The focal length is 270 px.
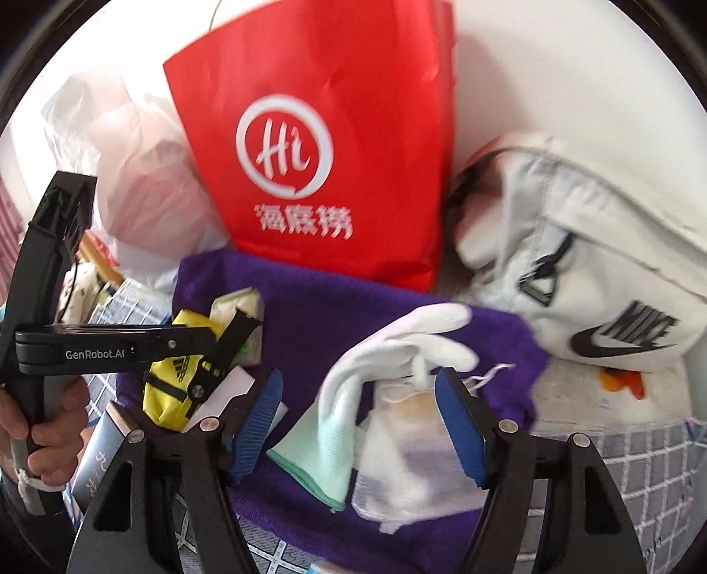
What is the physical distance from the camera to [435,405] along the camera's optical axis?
0.19 m

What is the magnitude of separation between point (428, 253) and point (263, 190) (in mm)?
149

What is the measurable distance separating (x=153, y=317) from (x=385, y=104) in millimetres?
356

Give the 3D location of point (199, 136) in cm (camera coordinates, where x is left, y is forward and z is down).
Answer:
(14.3, 18.0, -14.7)

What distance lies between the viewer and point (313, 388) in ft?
0.70

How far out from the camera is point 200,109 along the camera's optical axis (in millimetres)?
156

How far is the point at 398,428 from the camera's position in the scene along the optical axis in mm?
177

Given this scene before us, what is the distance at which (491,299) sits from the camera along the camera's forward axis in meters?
0.22

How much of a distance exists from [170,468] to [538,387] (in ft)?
0.85

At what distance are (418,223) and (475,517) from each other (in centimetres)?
20.7

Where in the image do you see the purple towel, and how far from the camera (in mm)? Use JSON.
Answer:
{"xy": [336, 318], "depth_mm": 252}

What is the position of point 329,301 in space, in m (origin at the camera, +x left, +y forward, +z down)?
(0.028, 0.256, 0.001)

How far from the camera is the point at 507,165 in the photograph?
152mm

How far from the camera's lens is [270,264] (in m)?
0.27

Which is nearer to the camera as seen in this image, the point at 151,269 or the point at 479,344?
the point at 479,344

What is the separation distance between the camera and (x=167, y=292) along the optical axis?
0.30m

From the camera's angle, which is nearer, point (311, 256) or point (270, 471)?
point (270, 471)
